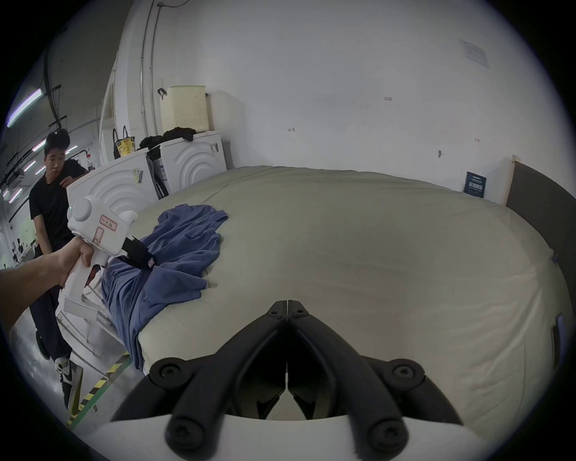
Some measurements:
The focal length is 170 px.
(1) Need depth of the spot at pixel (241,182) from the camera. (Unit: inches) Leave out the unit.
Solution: 33
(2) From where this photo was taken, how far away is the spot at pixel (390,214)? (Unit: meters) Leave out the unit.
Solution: 0.43
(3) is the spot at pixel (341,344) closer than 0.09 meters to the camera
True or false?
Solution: true
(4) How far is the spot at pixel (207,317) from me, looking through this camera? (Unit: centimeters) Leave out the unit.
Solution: 22
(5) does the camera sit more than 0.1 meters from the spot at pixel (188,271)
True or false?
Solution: true
